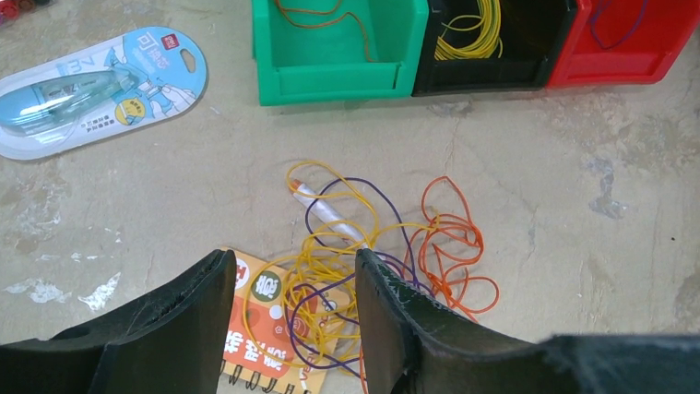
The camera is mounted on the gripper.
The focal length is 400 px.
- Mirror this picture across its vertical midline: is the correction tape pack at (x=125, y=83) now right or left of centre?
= right
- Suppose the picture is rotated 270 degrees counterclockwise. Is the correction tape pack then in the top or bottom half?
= top
